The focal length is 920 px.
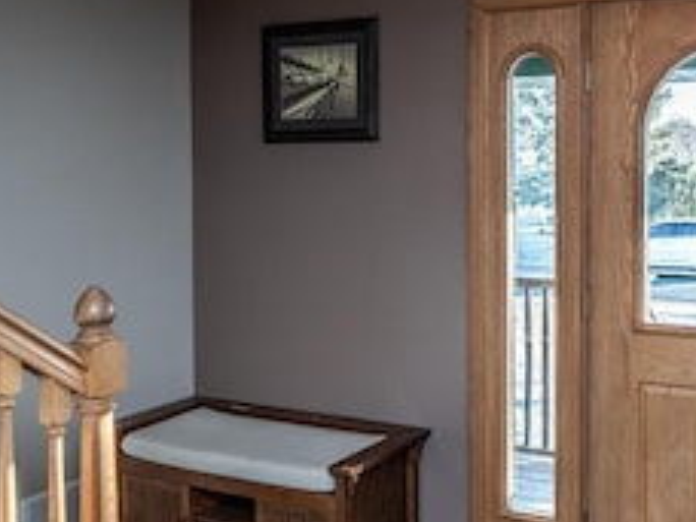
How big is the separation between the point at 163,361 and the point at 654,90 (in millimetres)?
2209

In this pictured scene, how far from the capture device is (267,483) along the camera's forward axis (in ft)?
10.4

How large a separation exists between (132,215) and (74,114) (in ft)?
1.47

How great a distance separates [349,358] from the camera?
3566 mm

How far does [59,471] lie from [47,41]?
5.95ft

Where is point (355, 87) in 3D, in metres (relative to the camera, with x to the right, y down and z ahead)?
(0.05, -0.65, 3.45)

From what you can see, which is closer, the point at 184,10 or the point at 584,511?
the point at 584,511

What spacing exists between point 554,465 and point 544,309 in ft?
1.78

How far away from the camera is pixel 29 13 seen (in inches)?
130

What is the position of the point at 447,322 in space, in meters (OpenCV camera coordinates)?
(0.37, 0.22, 3.30)

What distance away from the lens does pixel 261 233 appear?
3771 mm

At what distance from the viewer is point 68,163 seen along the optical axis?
11.3 feet

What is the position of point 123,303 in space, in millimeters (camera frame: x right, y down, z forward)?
(-823, 162, 3700)

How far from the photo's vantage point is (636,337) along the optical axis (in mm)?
2906

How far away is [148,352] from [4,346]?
6.58ft

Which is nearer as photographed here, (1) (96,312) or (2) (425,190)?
(1) (96,312)

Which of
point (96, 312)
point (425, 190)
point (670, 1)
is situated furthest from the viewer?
point (425, 190)

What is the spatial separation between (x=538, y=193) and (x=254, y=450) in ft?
4.32

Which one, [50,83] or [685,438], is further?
[50,83]

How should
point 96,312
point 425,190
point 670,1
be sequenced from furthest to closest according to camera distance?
point 425,190
point 670,1
point 96,312

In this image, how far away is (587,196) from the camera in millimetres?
2963

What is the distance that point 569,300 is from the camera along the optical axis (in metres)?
3.02

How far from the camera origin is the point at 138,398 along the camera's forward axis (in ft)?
12.4
